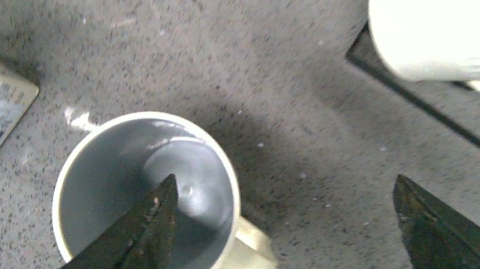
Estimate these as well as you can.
> How do I reposition the tool tip sideways and up or down so it's aimed at the handle at 249,266?
[A] 10 mm left, 66 mm down
[B] 10 mm left, 66 mm up
[A]
> How far are the gripper fingertips from the cup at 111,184?
[A] 236 mm
[B] 112 mm
[B]
> How much approach distance remains between the fingertips and the handle at 249,266?
17 mm
